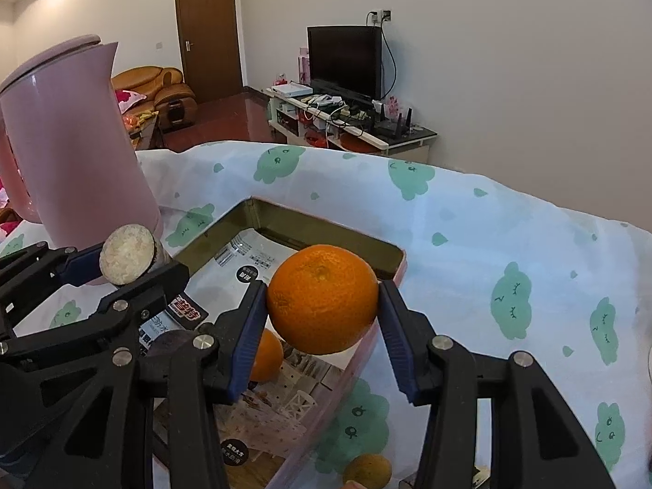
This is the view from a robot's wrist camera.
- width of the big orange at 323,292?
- Close to 4.3 cm.
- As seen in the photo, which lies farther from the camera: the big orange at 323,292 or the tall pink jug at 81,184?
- That would be the tall pink jug.
